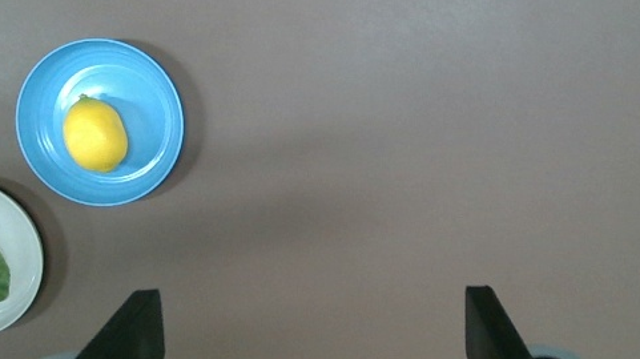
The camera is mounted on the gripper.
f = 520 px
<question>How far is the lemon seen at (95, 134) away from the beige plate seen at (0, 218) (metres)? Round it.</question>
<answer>approx. 0.19 metres</answer>
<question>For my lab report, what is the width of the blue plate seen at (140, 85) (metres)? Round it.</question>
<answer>approx. 0.20 metres</answer>
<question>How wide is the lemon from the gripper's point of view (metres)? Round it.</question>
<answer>approx. 0.08 metres</answer>
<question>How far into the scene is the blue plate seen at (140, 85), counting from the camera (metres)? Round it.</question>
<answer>approx. 0.61 metres</answer>
